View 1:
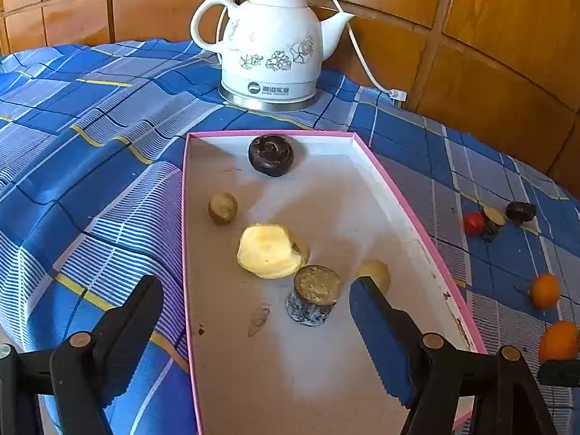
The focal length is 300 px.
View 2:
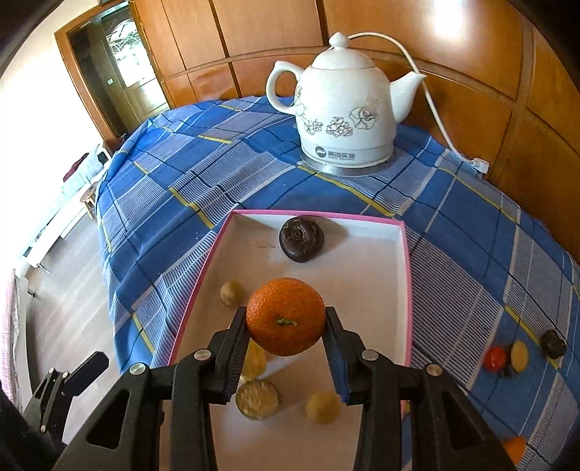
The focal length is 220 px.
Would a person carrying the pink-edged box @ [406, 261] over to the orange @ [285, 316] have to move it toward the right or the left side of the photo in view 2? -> left
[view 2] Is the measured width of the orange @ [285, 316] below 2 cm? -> no
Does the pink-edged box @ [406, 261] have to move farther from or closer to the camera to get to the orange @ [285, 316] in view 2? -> closer
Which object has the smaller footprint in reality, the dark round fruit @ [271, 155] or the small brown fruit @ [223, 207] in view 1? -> the small brown fruit
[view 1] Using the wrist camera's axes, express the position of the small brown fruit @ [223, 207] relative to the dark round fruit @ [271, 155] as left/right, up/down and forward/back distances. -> left 4.0 cm, then down 4.8 cm, then back 5.3 cm
